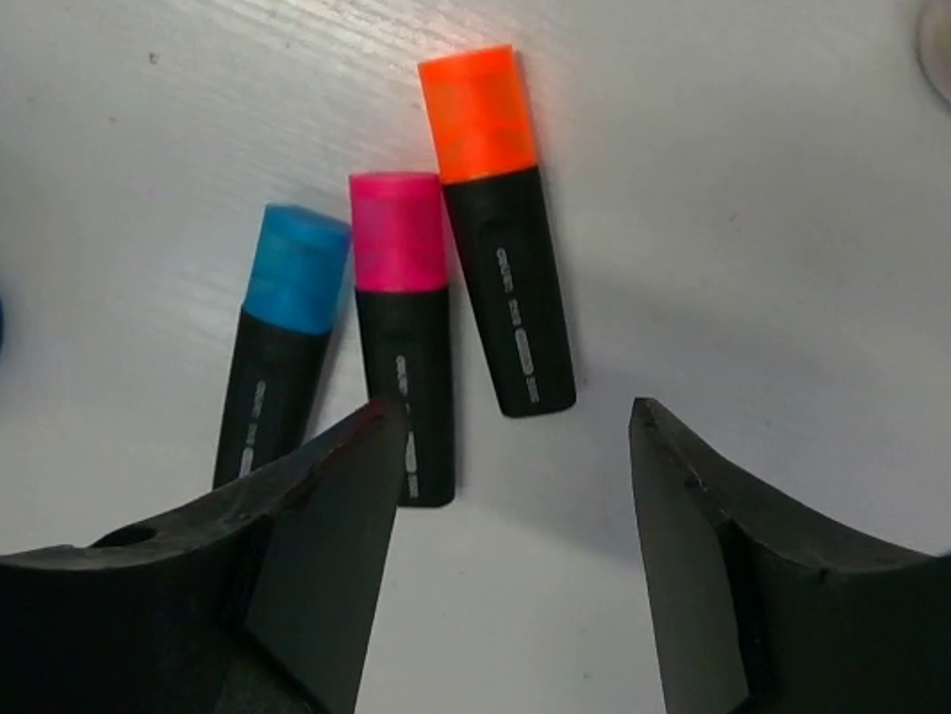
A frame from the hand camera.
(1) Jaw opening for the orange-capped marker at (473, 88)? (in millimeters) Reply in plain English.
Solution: The orange-capped marker at (473, 88): about 26 millimeters.
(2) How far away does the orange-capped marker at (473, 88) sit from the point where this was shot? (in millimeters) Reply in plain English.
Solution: Maybe 181 millimeters.
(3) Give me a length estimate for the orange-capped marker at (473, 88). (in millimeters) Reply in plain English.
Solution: I'd say 103 millimeters.
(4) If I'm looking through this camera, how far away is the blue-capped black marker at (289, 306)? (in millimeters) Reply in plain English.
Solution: Its depth is about 201 millimeters.
